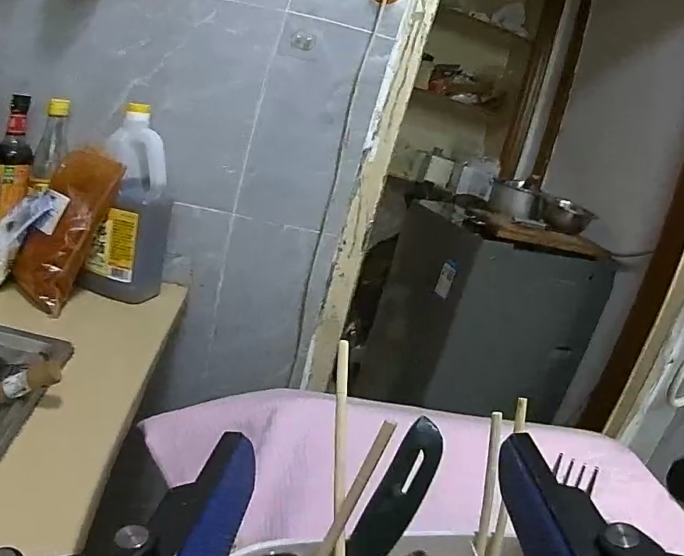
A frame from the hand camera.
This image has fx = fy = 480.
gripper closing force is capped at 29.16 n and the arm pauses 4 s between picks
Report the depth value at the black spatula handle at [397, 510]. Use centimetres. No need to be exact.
It's 17 centimetres away.
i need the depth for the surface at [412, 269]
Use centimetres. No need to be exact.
I'd estimate 146 centimetres.
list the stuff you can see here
bottles, a jug with a yellow cap, an orange-brown packet, chopsticks, a fork, a dark handle, a pink cloth, a grey cabinet or fridge, and metal pots.
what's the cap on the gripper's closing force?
29.16 n
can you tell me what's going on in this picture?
a gripper is over a container of chopsticks and other utensils in a kitchen, with bottles on a counter to the left and a doorway to another room behind.
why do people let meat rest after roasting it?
resting helps the meat hold on to its juices when it's cut.
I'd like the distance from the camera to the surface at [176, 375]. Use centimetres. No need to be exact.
It's roughly 73 centimetres from the lens.
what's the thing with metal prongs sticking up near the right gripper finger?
a fork
